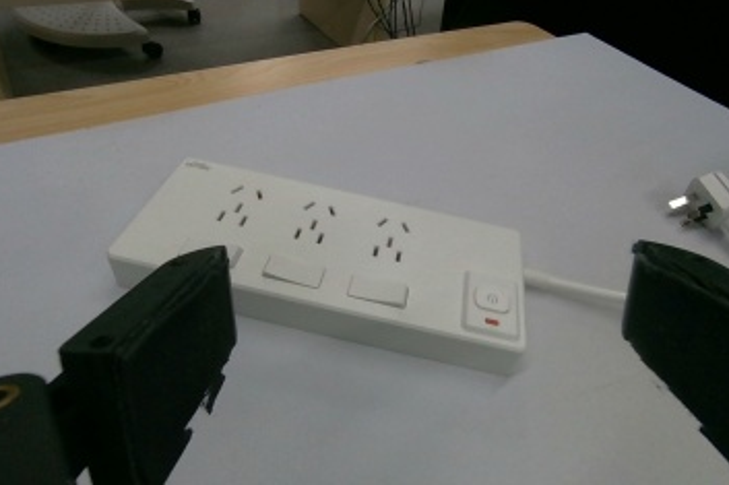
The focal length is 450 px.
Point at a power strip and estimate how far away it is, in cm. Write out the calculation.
Pixel: (337, 269)
Opposite edges: (135, 217), (526, 306)
Apparent span = √((526 - 135)² + (306 - 217)²) = 401 px
Physical span ≈ 21.3 cm
Depth = focal length × physical span / apparent span = 450 × 21.3 / 401 = 23.9 cm
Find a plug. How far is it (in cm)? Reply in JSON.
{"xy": [715, 197], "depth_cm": 32.0}
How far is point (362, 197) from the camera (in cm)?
27.4
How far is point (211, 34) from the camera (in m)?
1.778
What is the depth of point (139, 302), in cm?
7.0
